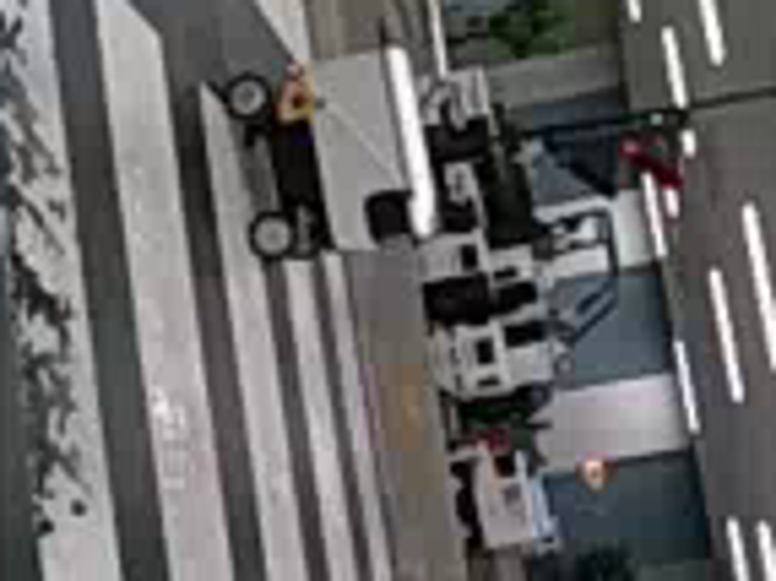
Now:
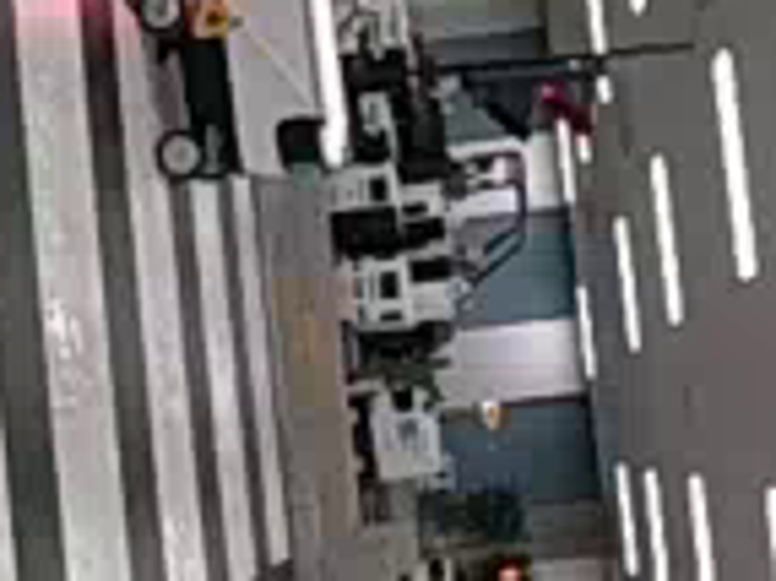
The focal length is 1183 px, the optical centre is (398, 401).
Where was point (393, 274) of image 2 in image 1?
[488, 340]
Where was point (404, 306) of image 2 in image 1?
[500, 371]
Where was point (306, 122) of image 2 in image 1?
[394, 195]
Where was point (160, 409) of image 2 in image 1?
[265, 488]
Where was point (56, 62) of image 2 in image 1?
[149, 152]
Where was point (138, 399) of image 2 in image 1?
[243, 479]
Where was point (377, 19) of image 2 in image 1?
[457, 89]
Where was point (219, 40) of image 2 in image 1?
[305, 122]
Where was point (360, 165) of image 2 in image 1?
[449, 234]
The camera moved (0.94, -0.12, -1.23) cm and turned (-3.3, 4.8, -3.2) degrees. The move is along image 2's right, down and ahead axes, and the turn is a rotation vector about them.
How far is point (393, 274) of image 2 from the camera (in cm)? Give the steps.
In image 1: (488, 340)
Lens distortion: small
With the camera's turn undone = (488, 340) rotated by (3.3, -4.8, 3.2) degrees = (394, 274)
Shift in x = 394 - 393 = 1 px, too small to triangulate
Depth by eye ≈ 950.8 cm
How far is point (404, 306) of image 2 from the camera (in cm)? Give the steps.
In image 1: (500, 371)
Lens distortion: small
With the camera's turn undone = (500, 371) rotated by (3.3, -4.8, 3.2) degrees = (404, 306)
Shift in x = 404 - 404 = 0 px, too small to triangulate
Depth by eye ≈ 968.1 cm
